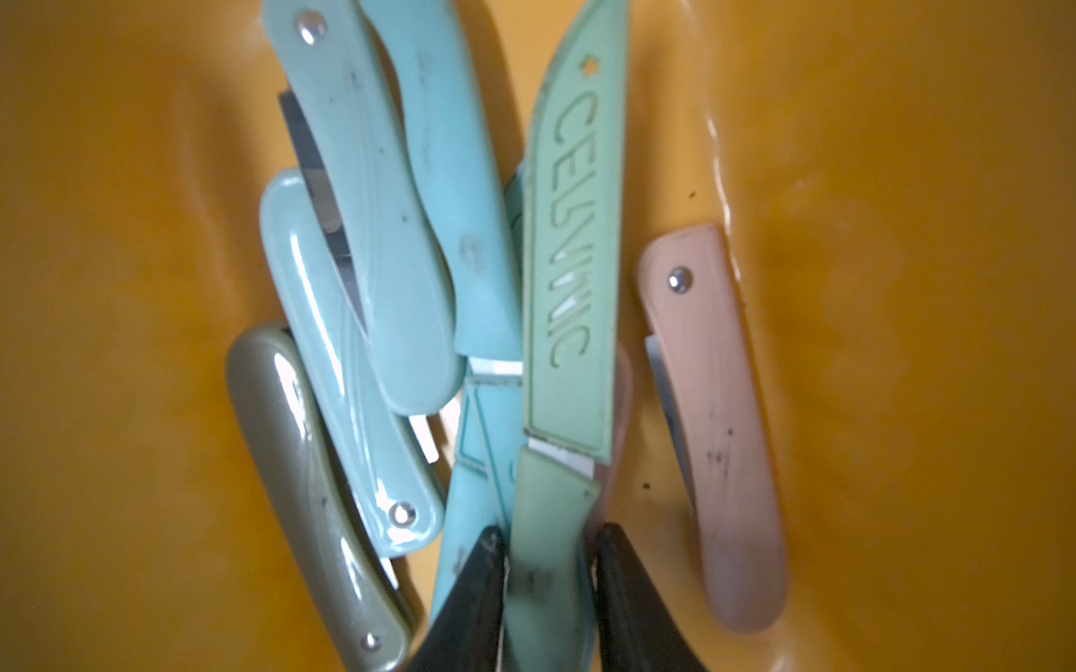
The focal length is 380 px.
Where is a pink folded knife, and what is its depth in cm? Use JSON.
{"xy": [717, 419], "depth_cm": 9.2}
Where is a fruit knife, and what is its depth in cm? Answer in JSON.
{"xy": [569, 261], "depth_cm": 6.8}
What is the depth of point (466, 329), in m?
0.088
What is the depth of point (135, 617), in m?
0.078
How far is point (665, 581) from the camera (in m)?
0.108
